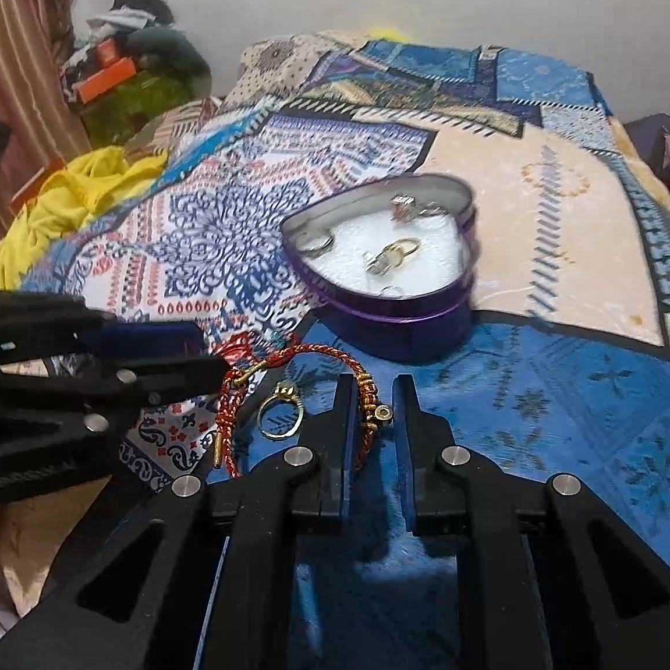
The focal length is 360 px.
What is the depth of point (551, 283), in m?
0.16
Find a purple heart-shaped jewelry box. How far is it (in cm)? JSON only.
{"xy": [401, 329], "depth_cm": 13.3}
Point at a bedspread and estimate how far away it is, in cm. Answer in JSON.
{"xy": [611, 361], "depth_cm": 12.3}
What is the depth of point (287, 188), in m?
0.26
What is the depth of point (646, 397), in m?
0.11
